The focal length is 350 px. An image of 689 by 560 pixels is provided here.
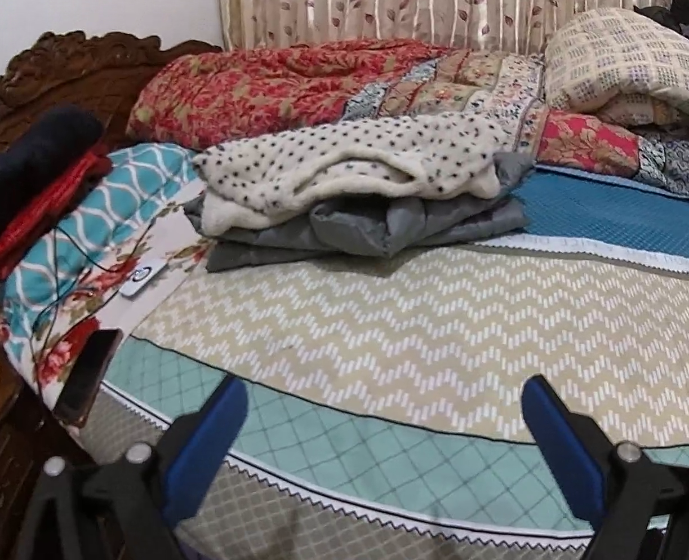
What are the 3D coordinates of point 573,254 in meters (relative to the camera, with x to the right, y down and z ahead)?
(0.328, -0.040, 0.427)

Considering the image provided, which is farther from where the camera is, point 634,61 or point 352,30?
point 352,30

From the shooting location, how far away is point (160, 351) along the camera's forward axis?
399mm

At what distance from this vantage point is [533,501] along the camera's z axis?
0.660 ft

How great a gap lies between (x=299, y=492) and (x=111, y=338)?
37.3 centimetres

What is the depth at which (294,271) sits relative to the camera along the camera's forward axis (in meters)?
0.488

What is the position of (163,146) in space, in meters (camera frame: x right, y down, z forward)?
(-0.518, -0.375, 0.839)

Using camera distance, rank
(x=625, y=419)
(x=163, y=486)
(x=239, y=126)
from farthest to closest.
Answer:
(x=239, y=126) > (x=625, y=419) > (x=163, y=486)

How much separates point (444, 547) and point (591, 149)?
77.8 cm

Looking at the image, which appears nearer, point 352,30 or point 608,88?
point 608,88

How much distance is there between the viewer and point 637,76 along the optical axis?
46.7 centimetres

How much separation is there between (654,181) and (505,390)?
2.286 feet

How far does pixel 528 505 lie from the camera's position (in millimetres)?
200

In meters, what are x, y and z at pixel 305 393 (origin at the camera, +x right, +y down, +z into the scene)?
(-0.040, 0.109, 0.324)

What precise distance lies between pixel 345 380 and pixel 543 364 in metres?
0.200

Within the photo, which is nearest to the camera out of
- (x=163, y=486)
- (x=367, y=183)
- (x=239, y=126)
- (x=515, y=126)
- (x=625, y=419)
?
(x=163, y=486)

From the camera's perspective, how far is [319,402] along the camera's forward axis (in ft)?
1.032

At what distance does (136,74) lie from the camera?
0.977 m

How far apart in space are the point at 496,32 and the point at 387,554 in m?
1.493

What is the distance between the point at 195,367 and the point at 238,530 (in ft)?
0.651

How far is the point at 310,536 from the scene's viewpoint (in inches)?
8.43

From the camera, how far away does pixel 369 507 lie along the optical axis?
0.747ft

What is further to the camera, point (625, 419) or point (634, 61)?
point (634, 61)
